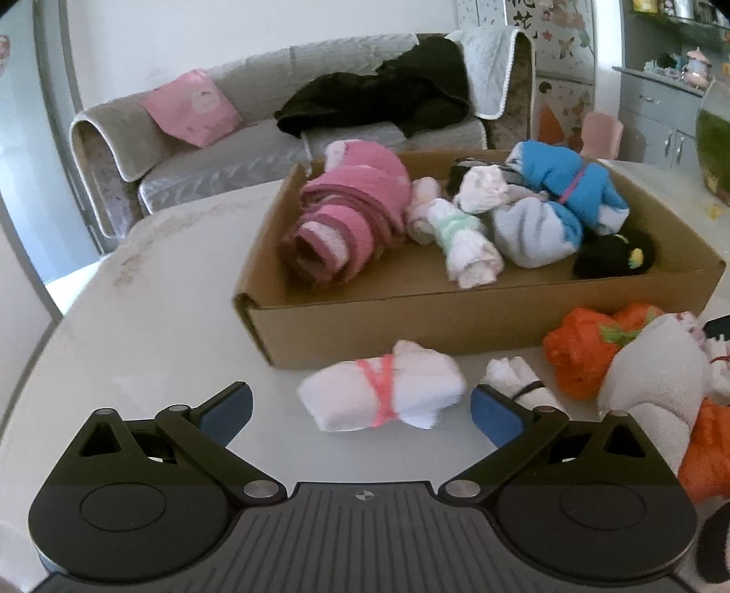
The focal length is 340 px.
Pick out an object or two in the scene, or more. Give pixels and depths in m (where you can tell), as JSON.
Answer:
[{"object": "brown cardboard box", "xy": [456, 314], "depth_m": 0.155}, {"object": "grey sofa", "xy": [255, 136], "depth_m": 1.066}, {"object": "pink band", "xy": [384, 391]}]

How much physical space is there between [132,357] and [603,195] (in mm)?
361

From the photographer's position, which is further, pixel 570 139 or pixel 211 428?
pixel 570 139

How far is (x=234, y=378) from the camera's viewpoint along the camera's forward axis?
0.606ft

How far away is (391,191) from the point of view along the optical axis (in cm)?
22.4

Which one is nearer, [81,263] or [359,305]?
[359,305]

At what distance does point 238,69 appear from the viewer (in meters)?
1.174

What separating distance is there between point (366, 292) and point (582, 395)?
5.73 inches

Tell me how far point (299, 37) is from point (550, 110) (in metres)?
1.188

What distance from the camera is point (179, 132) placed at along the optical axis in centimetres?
105.7

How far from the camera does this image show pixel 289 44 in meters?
1.217

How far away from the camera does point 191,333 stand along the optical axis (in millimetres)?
220

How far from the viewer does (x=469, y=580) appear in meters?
0.033

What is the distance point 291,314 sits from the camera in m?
0.154

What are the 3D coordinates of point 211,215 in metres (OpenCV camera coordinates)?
(-0.189, -0.117, 0.381)

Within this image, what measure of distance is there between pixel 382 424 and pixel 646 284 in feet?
0.540

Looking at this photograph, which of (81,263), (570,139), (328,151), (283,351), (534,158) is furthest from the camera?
(81,263)

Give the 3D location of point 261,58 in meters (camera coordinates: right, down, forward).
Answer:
(-0.459, -1.139, 1.181)
